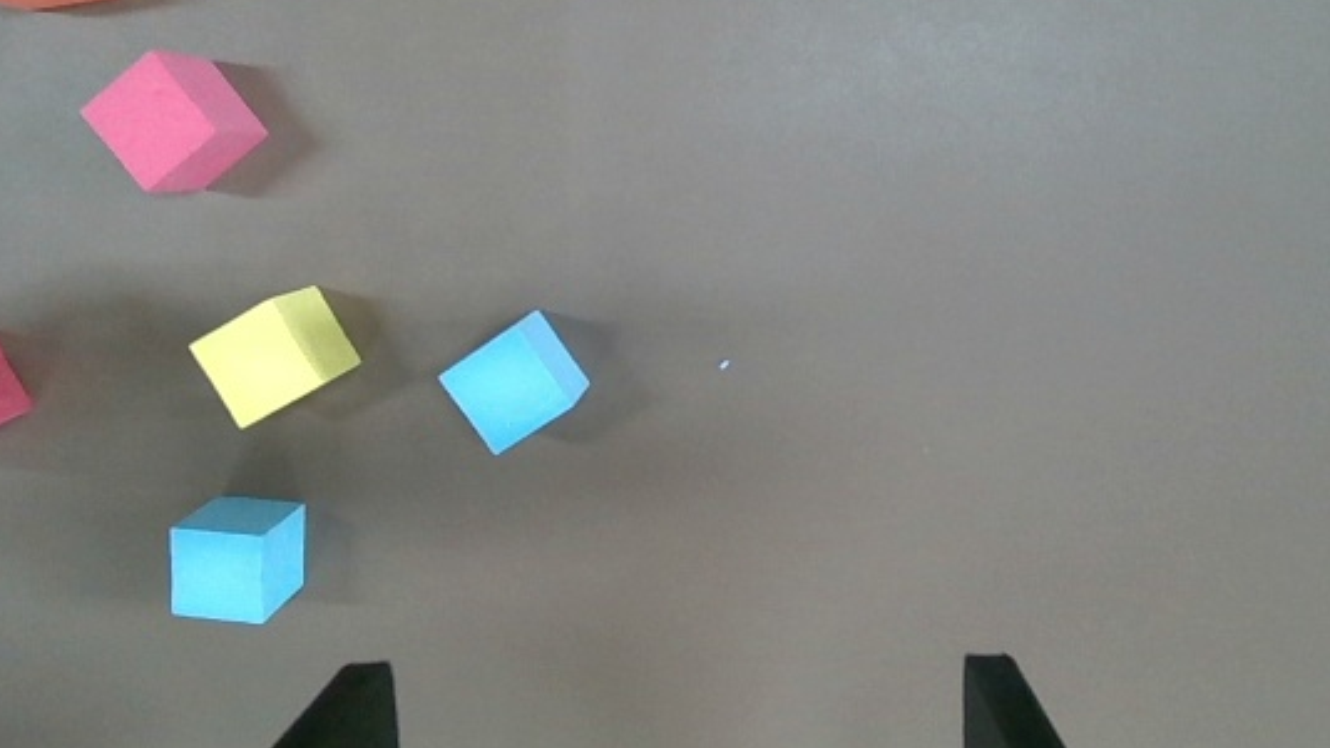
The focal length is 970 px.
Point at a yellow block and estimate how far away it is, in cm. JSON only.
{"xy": [272, 356], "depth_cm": 58.1}
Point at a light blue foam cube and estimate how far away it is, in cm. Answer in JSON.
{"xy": [520, 381], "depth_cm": 58.1}
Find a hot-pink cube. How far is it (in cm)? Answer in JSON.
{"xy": [172, 120], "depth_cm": 56.0}
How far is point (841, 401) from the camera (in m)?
0.640
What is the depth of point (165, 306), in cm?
63.9
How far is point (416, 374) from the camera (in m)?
0.645
